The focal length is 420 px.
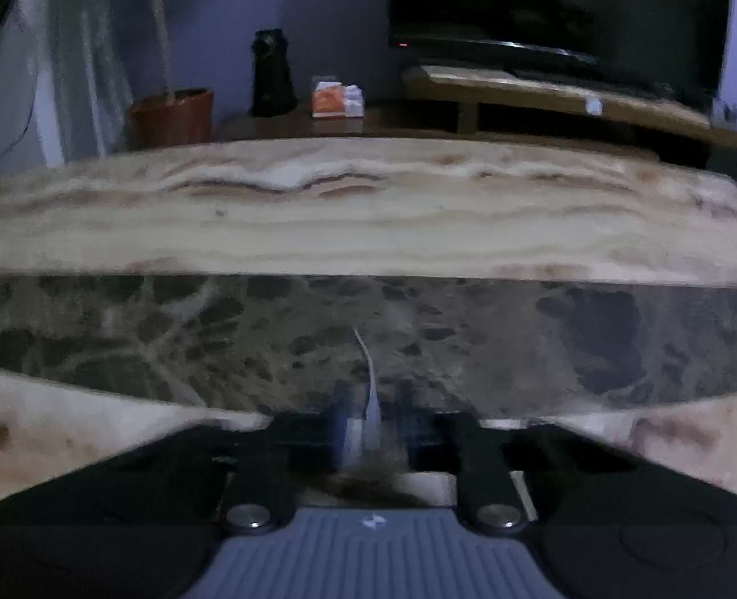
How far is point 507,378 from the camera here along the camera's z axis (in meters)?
0.187

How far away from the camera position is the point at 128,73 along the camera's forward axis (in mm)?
1190

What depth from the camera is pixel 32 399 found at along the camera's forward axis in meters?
0.168

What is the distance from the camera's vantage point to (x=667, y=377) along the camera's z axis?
0.179m

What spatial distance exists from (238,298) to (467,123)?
851mm

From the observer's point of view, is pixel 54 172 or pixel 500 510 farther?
pixel 54 172

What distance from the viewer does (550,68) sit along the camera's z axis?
961 millimetres

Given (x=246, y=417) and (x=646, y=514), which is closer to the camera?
(x=646, y=514)

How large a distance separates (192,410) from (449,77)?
3.038ft

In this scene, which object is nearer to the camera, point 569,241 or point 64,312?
point 64,312

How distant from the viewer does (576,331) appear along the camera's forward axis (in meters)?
0.211

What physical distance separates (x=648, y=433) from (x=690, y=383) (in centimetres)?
5.0

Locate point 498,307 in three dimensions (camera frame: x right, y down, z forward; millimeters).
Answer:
(71, 5, 229)

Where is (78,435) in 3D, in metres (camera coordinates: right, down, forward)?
(-0.133, 0.063, 0.156)

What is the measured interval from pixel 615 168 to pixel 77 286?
0.546m

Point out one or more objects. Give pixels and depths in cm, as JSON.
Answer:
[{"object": "thin white stick", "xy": [373, 409], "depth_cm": 17.5}]

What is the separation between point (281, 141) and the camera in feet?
1.569

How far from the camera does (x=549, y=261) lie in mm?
265
